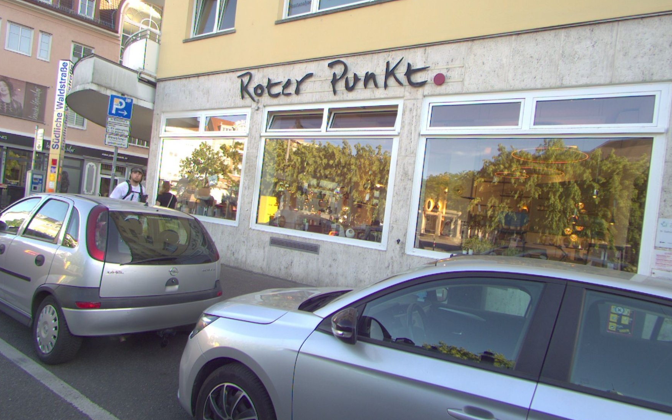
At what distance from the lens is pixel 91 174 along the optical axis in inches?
955

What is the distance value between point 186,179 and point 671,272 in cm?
1076

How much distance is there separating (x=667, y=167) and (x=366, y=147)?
8.43 metres

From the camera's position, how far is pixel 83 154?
943 inches

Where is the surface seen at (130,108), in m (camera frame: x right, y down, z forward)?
(-4.13, -1.96, 7.70)

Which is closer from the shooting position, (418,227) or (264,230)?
(418,227)

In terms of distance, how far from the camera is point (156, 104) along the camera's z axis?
10307 mm

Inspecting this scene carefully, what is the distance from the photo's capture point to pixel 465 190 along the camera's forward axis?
11210 millimetres

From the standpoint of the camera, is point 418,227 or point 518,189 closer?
point 418,227

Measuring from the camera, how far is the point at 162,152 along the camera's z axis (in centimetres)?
1013

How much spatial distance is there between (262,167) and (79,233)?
16.8 ft

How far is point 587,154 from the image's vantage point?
6151 mm

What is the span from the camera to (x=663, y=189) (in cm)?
473

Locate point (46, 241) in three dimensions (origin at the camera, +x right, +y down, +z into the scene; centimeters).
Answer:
(-289, 30, 378)

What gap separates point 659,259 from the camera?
4682mm

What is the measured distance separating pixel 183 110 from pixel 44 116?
1894cm

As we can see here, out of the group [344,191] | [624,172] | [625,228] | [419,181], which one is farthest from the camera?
[344,191]

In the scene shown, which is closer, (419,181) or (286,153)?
(419,181)

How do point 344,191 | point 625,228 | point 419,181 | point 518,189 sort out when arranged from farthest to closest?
1. point 344,191
2. point 518,189
3. point 625,228
4. point 419,181

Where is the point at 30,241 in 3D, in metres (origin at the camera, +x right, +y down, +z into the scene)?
(-2.87, 0.29, 3.56)

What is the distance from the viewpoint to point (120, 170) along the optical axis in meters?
26.7

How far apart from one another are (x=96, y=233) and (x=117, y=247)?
0.89 ft

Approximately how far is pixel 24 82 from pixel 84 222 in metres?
25.7
